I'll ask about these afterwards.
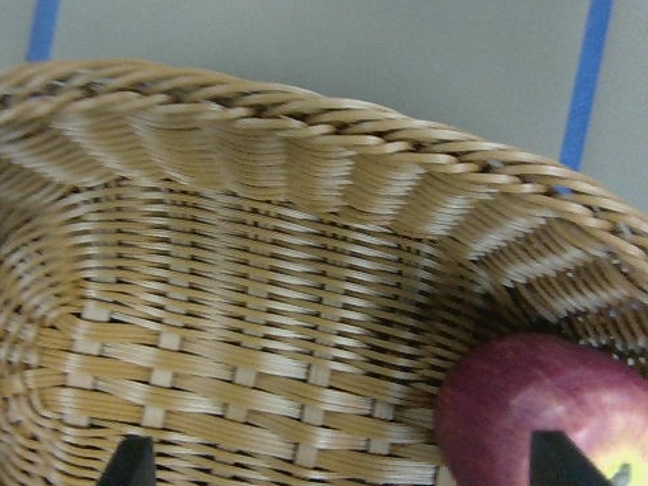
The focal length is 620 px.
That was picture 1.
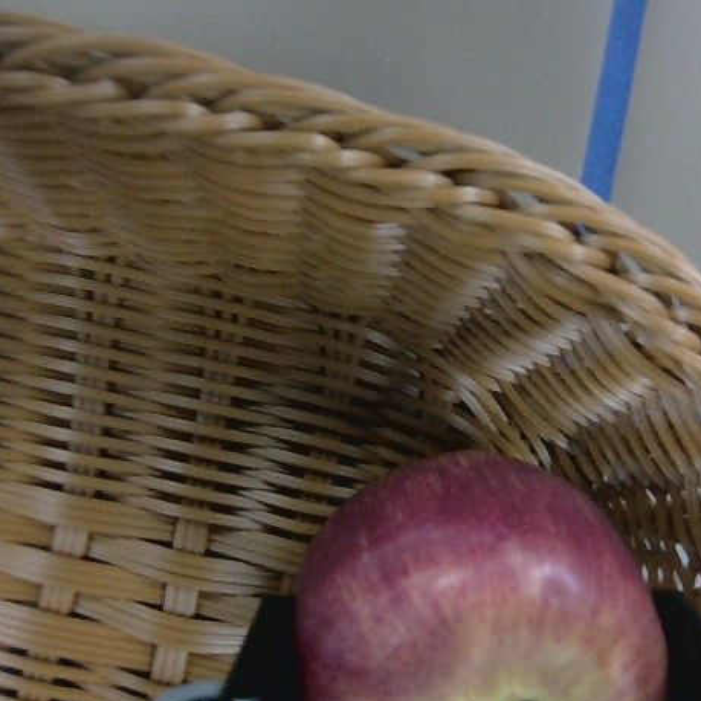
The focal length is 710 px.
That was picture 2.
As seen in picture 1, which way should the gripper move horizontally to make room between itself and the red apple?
left
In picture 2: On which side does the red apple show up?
right
